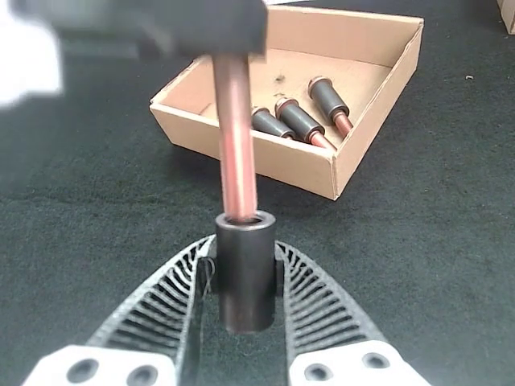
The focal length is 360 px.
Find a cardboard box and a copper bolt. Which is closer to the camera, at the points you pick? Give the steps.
Cardboard box: pixel (367, 51), depth ≈ 30.4 cm
Copper bolt: pixel (229, 68), depth ≈ 10.7 cm
Comparison: 10.7 < 30.4
Closer: copper bolt
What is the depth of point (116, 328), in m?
0.085
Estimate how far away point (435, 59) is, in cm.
30.3
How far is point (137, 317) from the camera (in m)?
0.089
